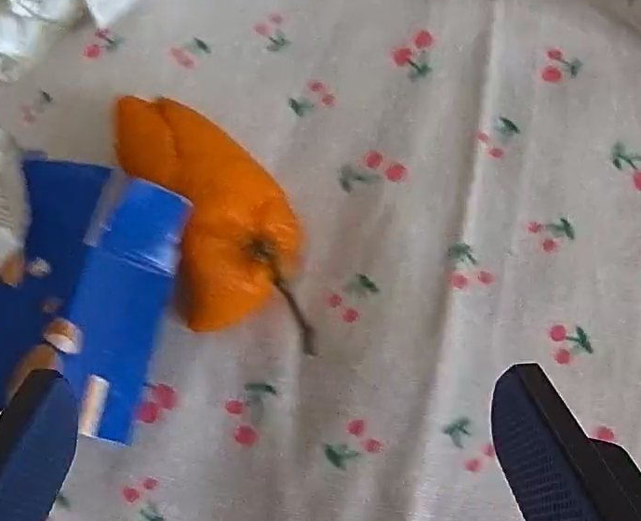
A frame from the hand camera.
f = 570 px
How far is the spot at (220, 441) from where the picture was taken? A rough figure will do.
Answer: 7 inches
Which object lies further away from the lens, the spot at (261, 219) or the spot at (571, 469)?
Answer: The spot at (261, 219)
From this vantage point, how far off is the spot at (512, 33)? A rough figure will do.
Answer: 8 inches
